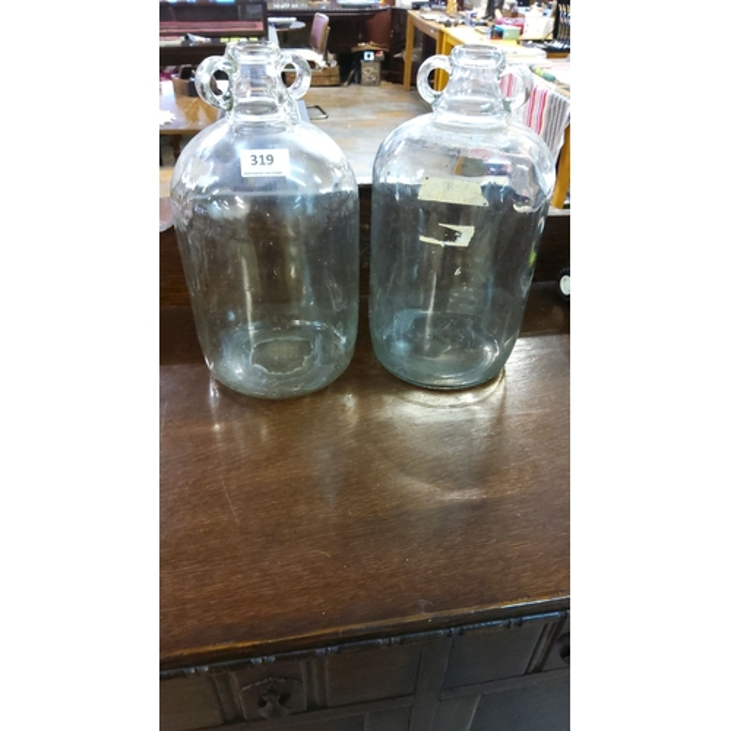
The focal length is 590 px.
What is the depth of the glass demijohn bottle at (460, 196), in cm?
68.2
